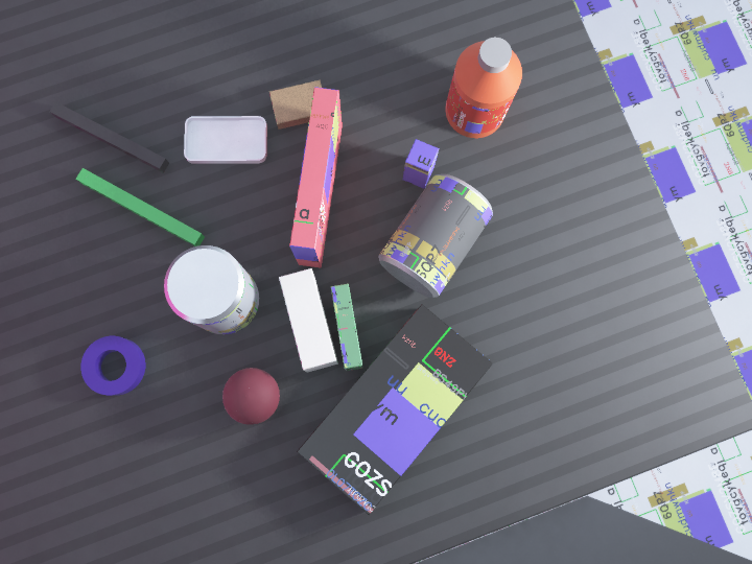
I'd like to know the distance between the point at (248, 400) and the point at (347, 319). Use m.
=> 0.13 metres.
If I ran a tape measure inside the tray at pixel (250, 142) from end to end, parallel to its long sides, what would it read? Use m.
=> 0.09 metres.
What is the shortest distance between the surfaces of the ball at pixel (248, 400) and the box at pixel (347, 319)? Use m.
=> 0.07 metres.
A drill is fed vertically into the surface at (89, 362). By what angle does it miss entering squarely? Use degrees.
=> 1°.
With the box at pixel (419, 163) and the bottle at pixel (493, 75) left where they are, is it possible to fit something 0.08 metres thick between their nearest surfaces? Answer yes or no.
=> No.
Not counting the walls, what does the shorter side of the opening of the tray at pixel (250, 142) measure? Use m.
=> 0.05 metres.
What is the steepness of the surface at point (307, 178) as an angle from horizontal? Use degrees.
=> 0°.
